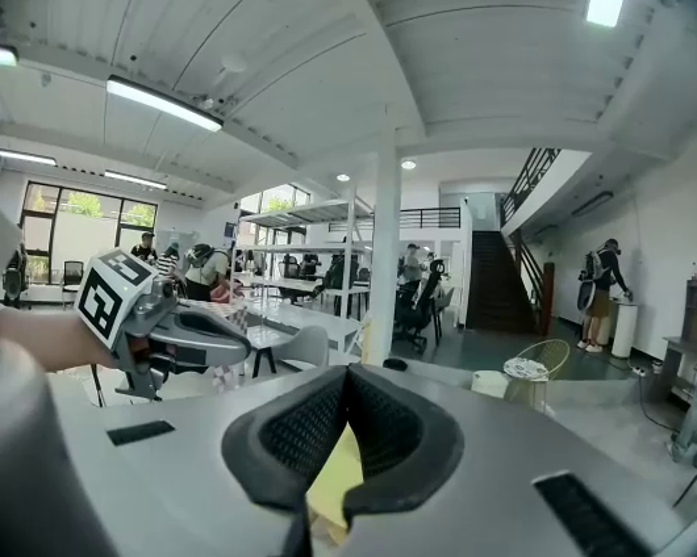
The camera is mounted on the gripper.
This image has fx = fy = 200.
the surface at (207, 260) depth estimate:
2.47 meters
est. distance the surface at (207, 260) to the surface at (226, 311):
1.35 meters
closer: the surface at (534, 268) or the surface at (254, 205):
The surface at (534, 268)
